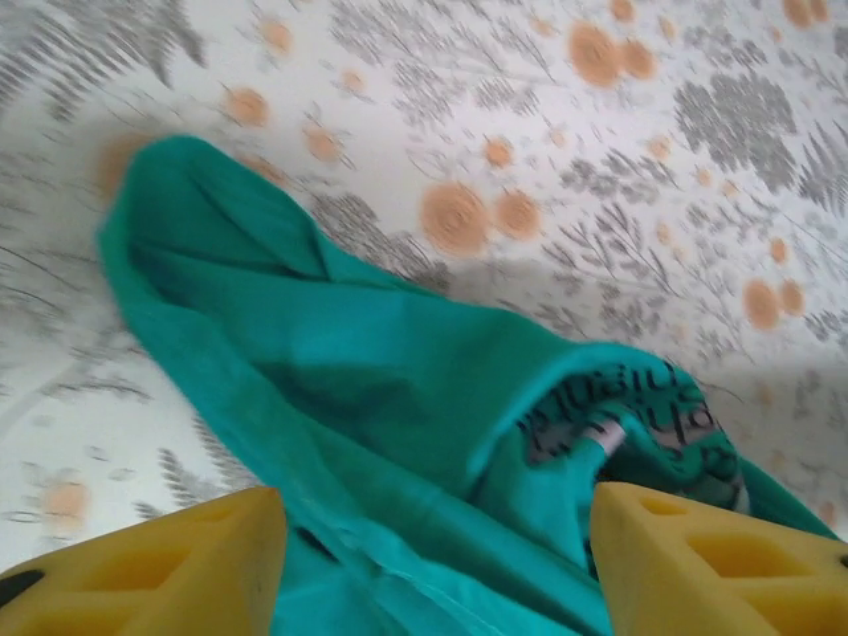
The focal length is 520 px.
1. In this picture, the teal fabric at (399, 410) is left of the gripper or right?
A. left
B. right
A
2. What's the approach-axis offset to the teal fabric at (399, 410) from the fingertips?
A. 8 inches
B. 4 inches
B
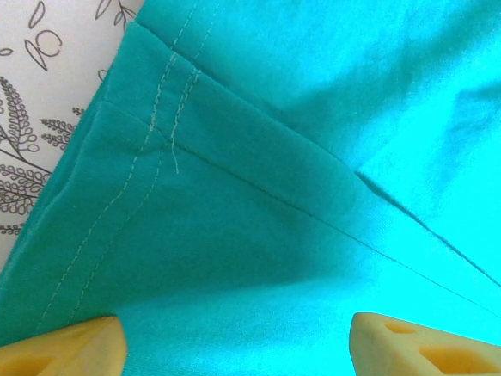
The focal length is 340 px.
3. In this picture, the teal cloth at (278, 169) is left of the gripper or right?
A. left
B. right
B
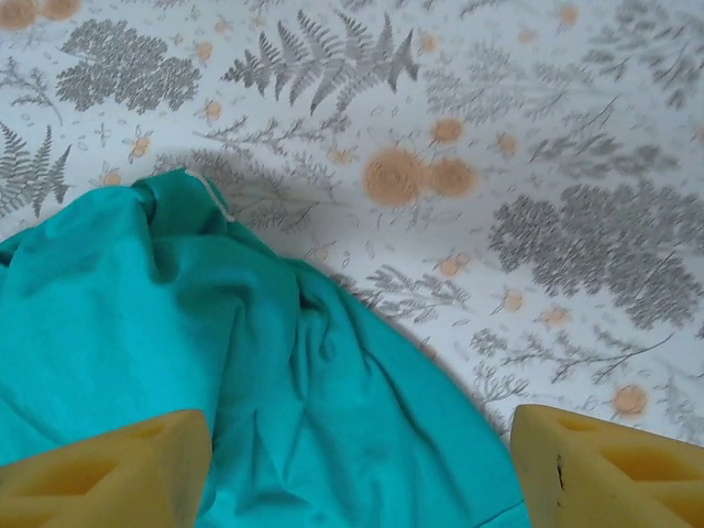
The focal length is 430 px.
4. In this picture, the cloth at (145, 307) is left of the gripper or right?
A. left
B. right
A
